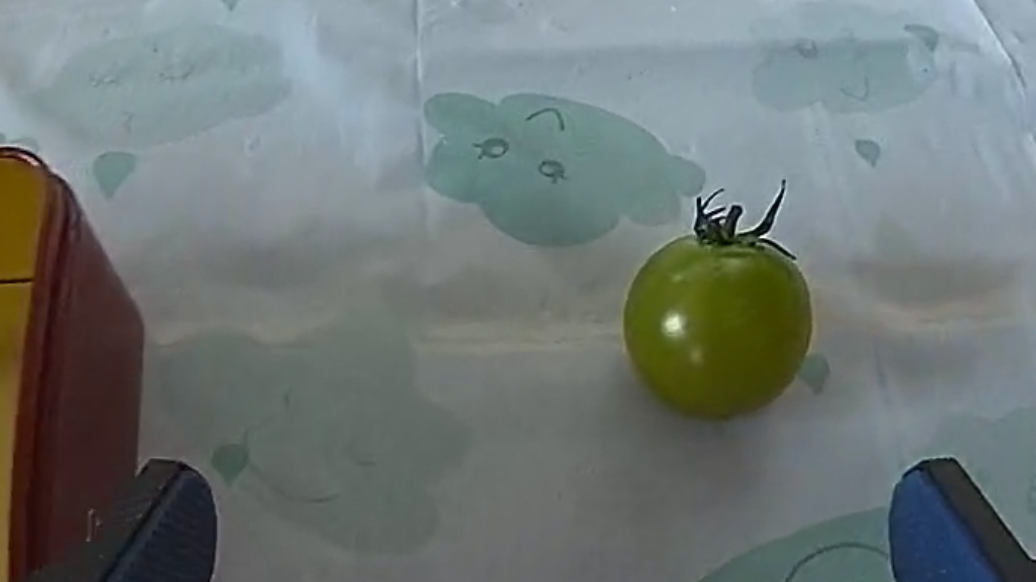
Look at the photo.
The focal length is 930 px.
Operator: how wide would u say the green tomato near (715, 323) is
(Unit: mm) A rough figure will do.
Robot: 35 mm.
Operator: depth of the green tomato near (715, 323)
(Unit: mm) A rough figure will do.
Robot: 165 mm.
